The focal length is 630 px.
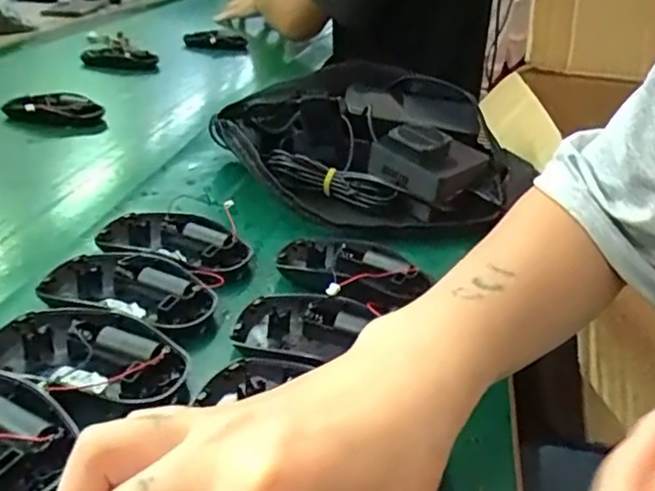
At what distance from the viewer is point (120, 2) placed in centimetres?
132.3

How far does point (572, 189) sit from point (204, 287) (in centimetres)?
21.6

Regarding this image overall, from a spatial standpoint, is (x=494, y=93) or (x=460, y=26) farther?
(x=460, y=26)

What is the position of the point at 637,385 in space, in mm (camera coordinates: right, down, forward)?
(210, 95, 427)

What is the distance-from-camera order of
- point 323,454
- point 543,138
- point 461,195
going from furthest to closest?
point 543,138, point 461,195, point 323,454

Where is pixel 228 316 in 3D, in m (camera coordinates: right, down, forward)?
(-0.060, 0.043, 0.381)

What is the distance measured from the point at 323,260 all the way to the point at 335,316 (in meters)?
0.075

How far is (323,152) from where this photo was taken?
0.552 meters

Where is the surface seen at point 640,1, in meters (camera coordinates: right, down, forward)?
(0.413, -0.322, 0.831)

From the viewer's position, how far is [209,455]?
18.8 centimetres

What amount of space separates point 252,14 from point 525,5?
3.772ft

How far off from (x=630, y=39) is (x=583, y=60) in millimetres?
78

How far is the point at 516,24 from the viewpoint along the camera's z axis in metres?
1.952

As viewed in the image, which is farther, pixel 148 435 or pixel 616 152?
pixel 616 152

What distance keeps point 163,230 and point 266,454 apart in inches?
11.47

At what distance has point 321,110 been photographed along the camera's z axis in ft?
1.799

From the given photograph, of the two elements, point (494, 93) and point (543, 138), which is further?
point (494, 93)

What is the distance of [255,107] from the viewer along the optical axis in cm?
59.6

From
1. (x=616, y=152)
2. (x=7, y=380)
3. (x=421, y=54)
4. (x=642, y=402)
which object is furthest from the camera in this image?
(x=421, y=54)

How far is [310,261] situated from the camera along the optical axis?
43.4cm

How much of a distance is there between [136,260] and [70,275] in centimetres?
4.0

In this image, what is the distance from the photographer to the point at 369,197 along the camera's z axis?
1.695 ft

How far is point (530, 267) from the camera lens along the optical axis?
1.007ft
